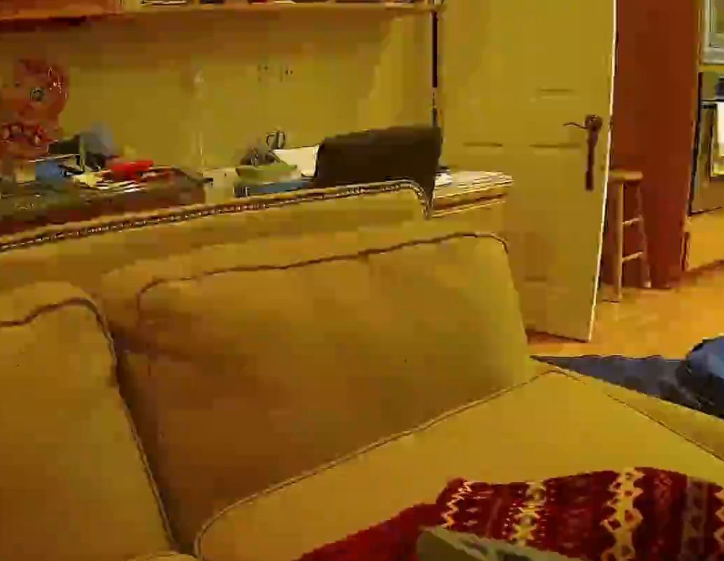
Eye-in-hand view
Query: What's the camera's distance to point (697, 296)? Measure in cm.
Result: 362.3 cm
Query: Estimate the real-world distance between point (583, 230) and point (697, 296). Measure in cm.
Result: 108.5 cm
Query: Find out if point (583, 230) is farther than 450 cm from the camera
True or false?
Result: false
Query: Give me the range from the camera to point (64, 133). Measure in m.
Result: 2.105 m
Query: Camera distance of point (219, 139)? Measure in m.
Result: 2.475 m
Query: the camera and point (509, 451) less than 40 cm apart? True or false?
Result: false
